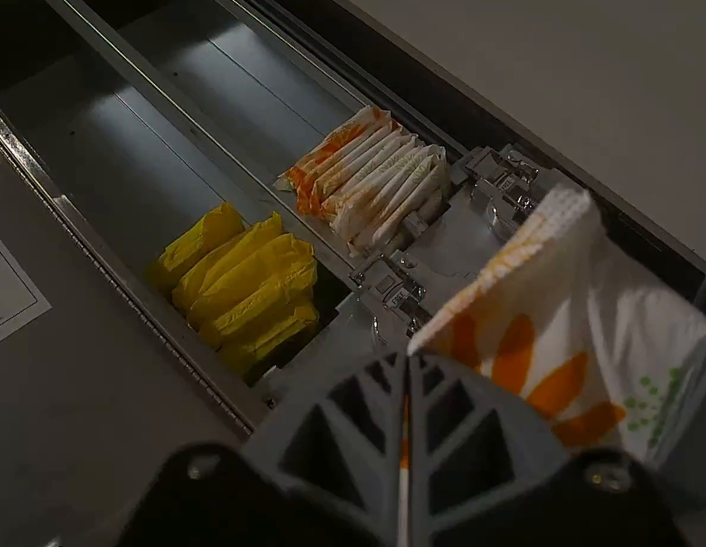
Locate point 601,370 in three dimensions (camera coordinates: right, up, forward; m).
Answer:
(0.046, -0.019, 0.105)

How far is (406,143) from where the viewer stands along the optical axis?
42.7 cm

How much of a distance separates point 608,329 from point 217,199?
430mm

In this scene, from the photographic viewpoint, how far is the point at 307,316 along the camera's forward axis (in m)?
0.380

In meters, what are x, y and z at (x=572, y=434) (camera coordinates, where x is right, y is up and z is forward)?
(0.041, -0.031, 0.107)

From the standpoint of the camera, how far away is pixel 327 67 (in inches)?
18.90

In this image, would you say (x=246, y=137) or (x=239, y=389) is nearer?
(x=239, y=389)

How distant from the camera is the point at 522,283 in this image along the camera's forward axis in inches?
4.34

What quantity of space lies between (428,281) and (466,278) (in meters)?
0.025

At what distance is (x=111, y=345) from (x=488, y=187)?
0.270m

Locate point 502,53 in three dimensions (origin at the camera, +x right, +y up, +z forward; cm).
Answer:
(14.8, 21.7, 54.6)

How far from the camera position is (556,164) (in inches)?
16.51

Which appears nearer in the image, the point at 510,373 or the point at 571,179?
the point at 510,373

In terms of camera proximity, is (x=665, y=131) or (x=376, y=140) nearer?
(x=376, y=140)

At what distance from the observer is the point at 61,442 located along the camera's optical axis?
12.48 inches

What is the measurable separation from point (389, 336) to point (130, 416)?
15.4cm

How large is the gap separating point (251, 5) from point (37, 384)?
0.367 metres

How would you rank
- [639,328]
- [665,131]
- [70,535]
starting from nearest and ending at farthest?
1. [639,328]
2. [70,535]
3. [665,131]

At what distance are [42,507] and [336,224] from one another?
230 mm

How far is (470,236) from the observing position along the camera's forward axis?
15.95 inches

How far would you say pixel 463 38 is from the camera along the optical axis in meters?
0.552

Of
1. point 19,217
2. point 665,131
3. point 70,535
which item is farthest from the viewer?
point 665,131

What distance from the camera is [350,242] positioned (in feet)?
1.283
